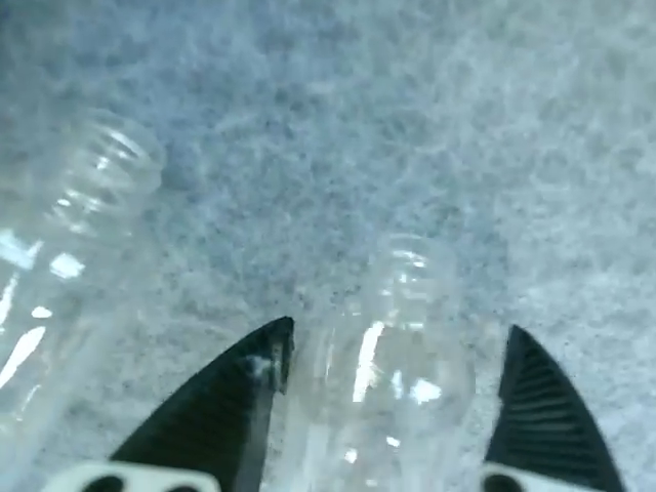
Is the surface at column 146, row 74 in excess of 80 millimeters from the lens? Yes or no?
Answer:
yes
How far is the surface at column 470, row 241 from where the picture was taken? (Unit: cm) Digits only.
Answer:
11.6
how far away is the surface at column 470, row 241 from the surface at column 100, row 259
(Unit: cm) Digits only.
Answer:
9.5
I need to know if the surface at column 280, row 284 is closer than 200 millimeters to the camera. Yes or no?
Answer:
yes
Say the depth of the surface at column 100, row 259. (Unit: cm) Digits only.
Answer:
12.0
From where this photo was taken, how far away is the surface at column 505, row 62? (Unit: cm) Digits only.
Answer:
10.0
